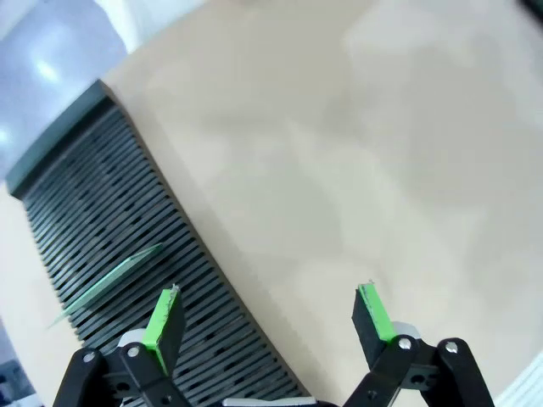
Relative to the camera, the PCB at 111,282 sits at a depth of 26.5 cm.
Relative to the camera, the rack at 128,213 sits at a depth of 27.5 cm.
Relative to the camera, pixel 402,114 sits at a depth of 28.5 cm.
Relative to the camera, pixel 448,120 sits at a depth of 27.9 cm.
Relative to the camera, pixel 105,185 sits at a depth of 28.3 cm.
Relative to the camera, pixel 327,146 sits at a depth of 28.8 cm.
